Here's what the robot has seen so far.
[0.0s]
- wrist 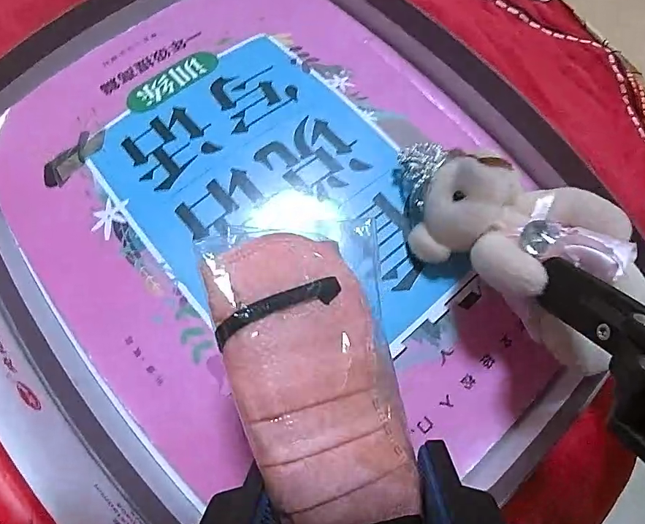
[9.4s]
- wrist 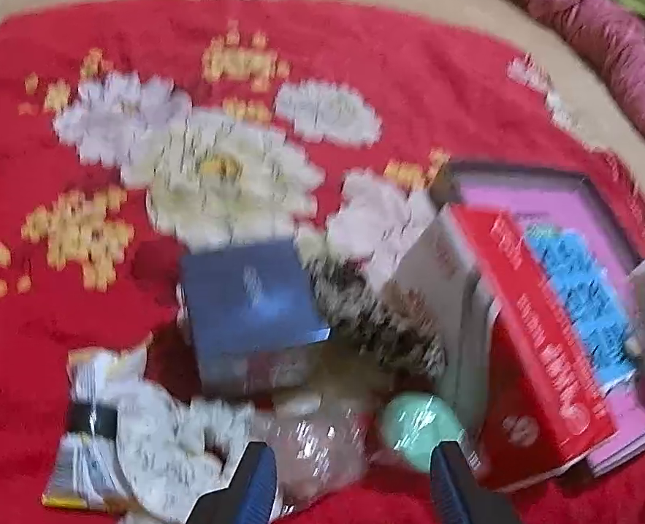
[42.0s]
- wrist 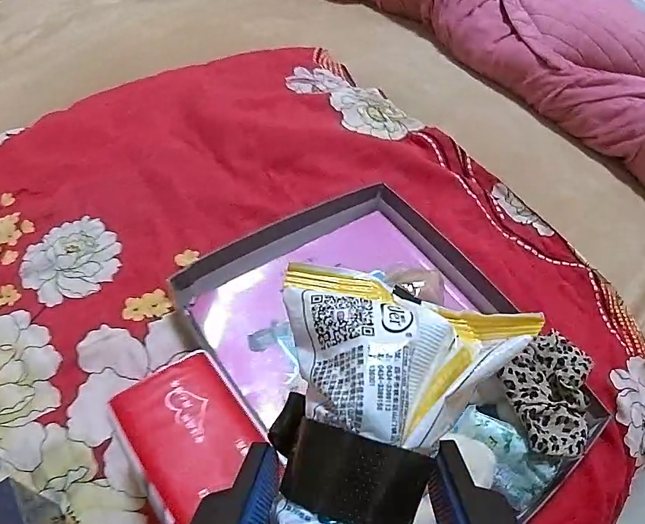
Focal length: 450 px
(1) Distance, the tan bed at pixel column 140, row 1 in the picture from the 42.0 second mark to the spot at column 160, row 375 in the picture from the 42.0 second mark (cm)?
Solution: 100.2 centimeters.
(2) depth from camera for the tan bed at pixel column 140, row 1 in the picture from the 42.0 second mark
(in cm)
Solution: 87.4 centimeters.
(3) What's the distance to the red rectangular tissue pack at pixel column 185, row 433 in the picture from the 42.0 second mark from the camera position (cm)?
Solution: 21.5 centimeters.
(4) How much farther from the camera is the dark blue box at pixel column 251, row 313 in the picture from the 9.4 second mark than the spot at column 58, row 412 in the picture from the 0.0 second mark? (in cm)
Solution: 11.9 centimeters.
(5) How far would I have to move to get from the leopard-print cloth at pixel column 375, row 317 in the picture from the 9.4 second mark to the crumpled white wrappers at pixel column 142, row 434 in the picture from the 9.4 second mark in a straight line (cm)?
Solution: 14.5 centimeters.
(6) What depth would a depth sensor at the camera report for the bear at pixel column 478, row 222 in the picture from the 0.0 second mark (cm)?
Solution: 16.2 centimeters.
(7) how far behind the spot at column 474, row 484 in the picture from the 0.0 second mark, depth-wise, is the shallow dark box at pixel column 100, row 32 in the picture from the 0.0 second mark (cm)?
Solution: 6.0 centimeters.
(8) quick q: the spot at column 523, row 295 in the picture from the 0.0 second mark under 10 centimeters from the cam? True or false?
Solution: False.
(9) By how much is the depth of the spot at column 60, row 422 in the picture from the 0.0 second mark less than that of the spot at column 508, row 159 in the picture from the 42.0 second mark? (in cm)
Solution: 42.8 centimeters.
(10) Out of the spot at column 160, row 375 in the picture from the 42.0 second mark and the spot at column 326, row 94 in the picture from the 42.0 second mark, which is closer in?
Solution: The spot at column 160, row 375 in the picture from the 42.0 second mark.
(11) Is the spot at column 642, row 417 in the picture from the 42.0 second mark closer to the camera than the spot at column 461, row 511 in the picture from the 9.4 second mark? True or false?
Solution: False.
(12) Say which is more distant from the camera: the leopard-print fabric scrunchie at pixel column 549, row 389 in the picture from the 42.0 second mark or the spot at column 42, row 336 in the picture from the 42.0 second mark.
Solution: The spot at column 42, row 336 in the picture from the 42.0 second mark.
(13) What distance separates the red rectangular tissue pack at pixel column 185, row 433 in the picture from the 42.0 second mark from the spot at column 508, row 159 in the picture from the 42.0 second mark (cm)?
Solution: 51.0 centimeters.
